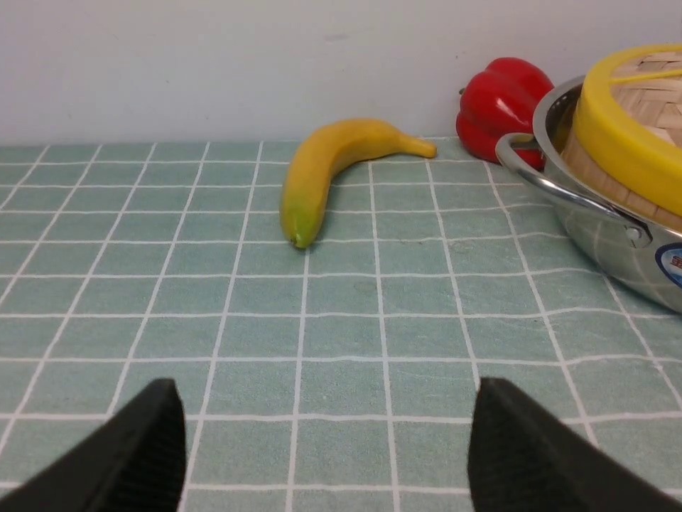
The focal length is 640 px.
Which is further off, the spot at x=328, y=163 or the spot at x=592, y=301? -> The spot at x=328, y=163.
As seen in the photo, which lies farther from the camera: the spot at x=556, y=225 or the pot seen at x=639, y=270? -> The spot at x=556, y=225.
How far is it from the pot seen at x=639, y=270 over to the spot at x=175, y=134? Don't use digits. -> Thirty-six centimetres.
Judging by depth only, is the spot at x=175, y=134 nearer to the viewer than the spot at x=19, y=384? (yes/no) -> No.
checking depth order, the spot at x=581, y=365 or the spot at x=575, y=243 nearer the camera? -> The spot at x=581, y=365.
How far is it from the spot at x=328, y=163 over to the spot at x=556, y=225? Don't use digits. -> Sixteen centimetres.
